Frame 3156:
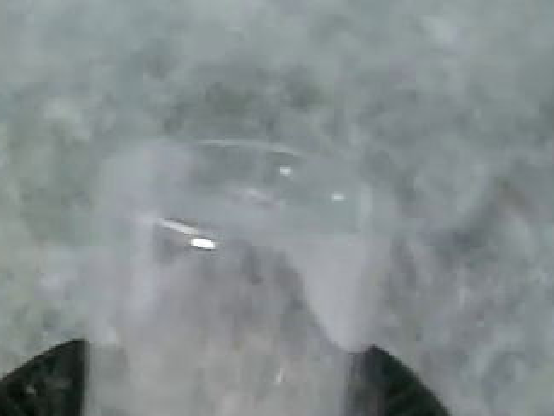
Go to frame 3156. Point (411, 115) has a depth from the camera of 13 cm.
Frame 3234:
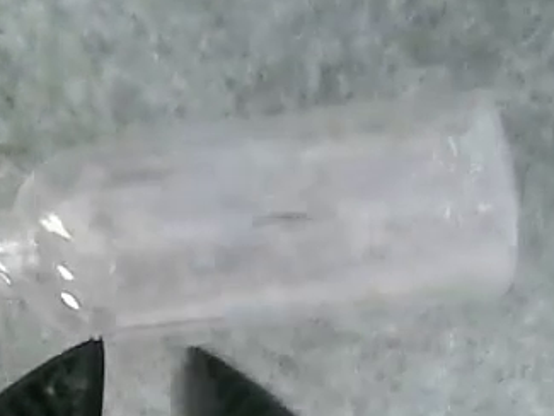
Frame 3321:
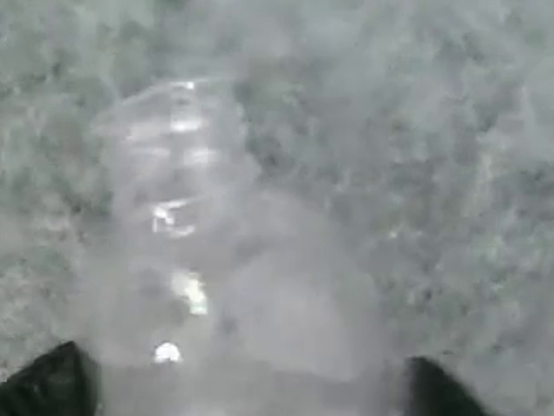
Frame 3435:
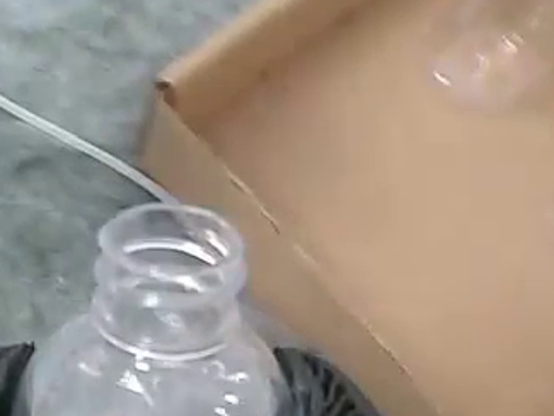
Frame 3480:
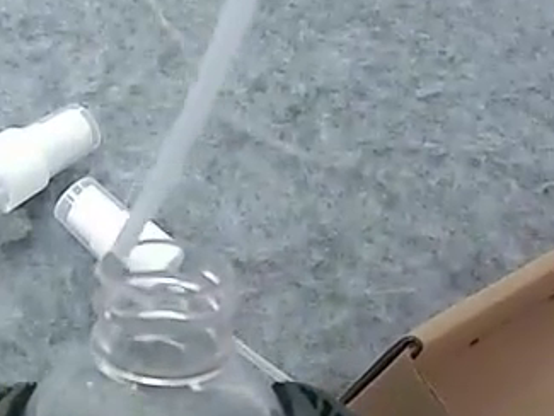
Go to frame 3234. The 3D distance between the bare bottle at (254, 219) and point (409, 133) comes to 4 cm.
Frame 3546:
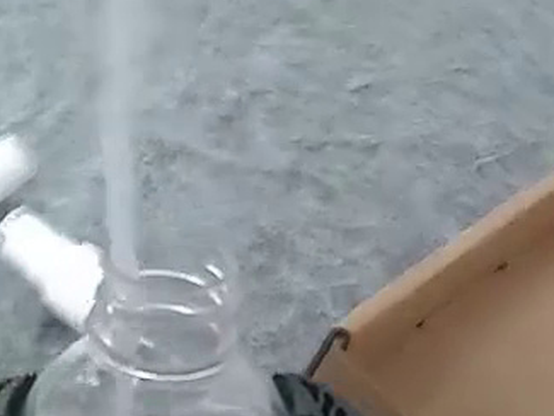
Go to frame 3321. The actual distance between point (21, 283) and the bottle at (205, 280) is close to 4 cm.
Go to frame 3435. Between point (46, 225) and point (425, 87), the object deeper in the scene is point (425, 87).
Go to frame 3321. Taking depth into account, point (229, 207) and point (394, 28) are 4 cm apart.
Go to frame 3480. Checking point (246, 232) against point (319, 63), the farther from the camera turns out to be point (319, 63).
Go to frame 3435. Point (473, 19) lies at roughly 37 cm from the camera.
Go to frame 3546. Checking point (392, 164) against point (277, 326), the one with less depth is point (277, 326).
